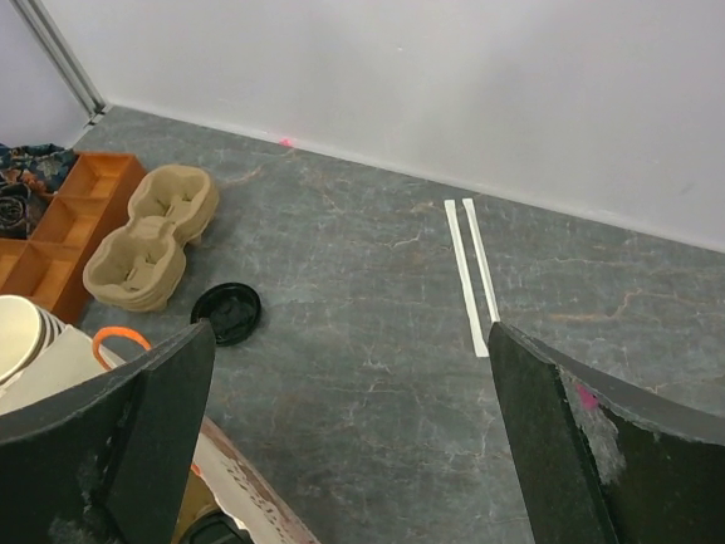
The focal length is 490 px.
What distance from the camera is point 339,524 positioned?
1.644 ft

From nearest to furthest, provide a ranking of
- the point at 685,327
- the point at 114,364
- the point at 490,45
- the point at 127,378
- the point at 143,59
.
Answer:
the point at 127,378 → the point at 114,364 → the point at 490,45 → the point at 685,327 → the point at 143,59

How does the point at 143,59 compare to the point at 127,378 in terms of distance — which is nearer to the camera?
the point at 127,378

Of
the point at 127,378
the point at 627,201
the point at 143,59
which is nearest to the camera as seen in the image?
the point at 127,378

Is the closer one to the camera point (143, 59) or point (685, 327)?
point (685, 327)

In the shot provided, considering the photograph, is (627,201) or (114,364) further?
(627,201)

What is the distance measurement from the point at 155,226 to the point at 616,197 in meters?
0.606

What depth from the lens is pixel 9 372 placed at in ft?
1.369

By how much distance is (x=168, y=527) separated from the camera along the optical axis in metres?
0.113

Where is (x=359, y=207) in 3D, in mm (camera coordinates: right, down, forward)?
(-4, -93, 717)

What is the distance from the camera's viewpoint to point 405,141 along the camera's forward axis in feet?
2.338

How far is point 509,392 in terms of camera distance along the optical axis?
13.2 centimetres

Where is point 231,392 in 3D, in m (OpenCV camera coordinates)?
(-0.155, 0.143, 0.583)

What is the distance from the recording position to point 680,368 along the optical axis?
0.561 meters

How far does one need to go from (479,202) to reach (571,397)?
0.637 metres

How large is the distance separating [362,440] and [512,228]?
1.145ft

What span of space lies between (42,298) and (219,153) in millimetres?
337

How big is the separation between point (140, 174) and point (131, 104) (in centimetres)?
20.8

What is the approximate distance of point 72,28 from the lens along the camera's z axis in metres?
0.786

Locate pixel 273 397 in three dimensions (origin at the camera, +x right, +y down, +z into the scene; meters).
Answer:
(-0.104, 0.147, 0.576)

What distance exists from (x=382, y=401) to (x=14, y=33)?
2.638 feet

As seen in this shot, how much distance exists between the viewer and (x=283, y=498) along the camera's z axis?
0.518 meters

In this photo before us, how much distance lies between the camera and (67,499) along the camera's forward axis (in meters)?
0.074
